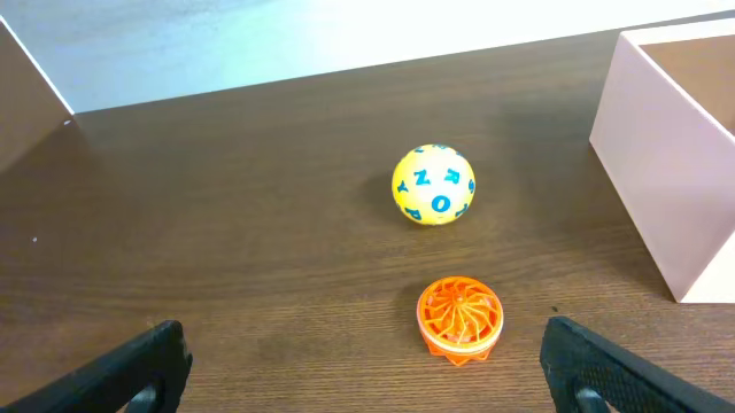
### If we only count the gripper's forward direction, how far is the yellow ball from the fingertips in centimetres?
Around 18.6cm

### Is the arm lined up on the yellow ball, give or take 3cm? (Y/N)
N

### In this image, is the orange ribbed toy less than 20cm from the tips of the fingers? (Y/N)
Y

